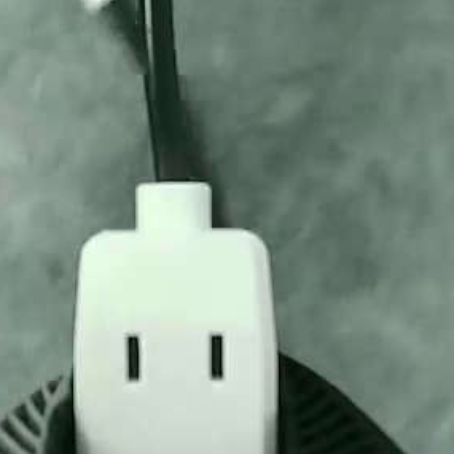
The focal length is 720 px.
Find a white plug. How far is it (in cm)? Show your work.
Position in the image: (174, 344)
Endpoints: (73, 375), (276, 373)
Span in the image = sqrt((276 - 73)**2 + (375 - 373)**2) = 203 px
True span ~ 2.8 cm
Depth = focal length * true span / span in the image = 720 * 2.8 / 203 = 9.9 cm
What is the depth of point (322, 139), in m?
0.120
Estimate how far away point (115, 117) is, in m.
0.125
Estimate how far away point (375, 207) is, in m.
0.124
